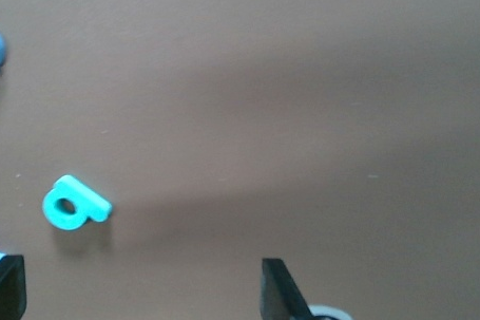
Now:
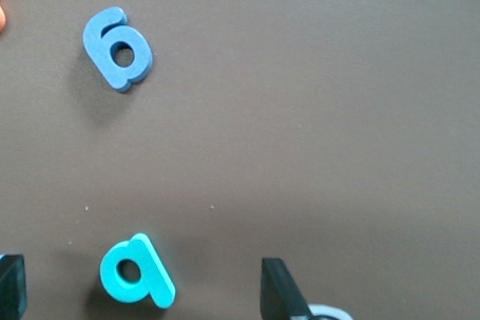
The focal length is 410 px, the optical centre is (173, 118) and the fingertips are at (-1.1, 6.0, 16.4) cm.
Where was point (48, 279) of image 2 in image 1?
[19, 237]
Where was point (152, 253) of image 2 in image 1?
[77, 186]
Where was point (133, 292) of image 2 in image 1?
[76, 219]
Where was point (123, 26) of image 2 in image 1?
out of view
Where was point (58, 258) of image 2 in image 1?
[19, 219]
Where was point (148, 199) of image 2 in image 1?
[57, 148]
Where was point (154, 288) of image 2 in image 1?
[90, 211]
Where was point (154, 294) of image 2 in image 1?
[92, 215]
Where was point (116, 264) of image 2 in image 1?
[54, 206]
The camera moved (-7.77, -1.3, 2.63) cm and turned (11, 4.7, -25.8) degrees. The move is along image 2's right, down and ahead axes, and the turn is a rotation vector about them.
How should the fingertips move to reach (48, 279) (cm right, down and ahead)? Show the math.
Same point in image 1: (19, 237)
Lens distortion: small
Without the rotation = (19, 237) rotated by (-11, -4.7, 25.8) degrees = (-90, 234)
Parallax in x = -90 - 48 = -138 px
Pixels from centre = -90 - 173 = -263 px
Depth = (focal length * move right - pixels from centre * move ahead) / parallax = (410 * (-7.77) - (-263) * 2.63) / (-138) = (-3185.7 - (-691.69)) / (-138) = -2494.01 / (-138) = 18.1 cm
Right of the camera = (x - centre x) * depth / focal length = (48 - 173) * 18.1 / 410 = -5.5 cm
Down from the camera = (y - centre y) * depth / focal length = (279 - 118) * 18.1 / 410 = 7.1 cm
Offset = (right, down, depth) - fingertips = (-5.5, 7.1, 18.1) - (-1.1, 6.0, 16.4) = (-4.4, 1.1, 1.7) cm
Between the fingers? no
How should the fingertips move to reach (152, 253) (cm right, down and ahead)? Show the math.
Same point in image 1: (77, 186)
Lens distortion: small
Without the rotation = (77, 186) rotated by (-11, -4.7, 25.8) degrees = (-3, 210)
Parallax in x = -3 - 152 = -155 px
Pixels from centre = -3 - 173 = -176 px
Depth = (focal length * move right - pixels from centre * move ahead) / parallax = (410 * (-7.77) - (-176) * 2.63) / (-155) = (-3185.7 - (-462.88)) / (-155) = -2722.82 / (-155) = 17.6 cm
Right of the camera = (x - centre x) * depth / focal length = (152 - 173) * 17.6 / 410 = -0.9 cm
Down from the camera = (y - centre y) * depth / focal length = (253 - 118) * 17.6 / 410 = 5.8 cm
Offset = (right, down, depth) - fingertips = (-0.9, 5.8, 17.6) - (-1.1, 6.0, 16.4) = (0.2, -0.2, 1.2) cm
Between the fingers? maybe
